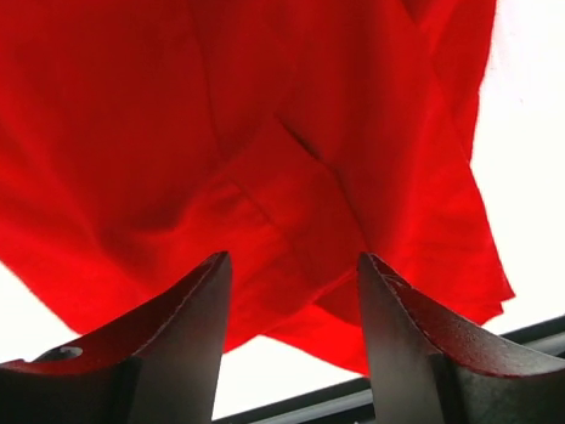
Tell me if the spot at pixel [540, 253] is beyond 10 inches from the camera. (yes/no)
no
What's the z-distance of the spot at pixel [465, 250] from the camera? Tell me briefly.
Estimated at 7.8 inches.
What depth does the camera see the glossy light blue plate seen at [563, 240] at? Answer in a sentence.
No glossy light blue plate in view, so I can't say.
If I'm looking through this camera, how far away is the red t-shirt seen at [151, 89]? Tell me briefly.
Roughly 6.2 inches.
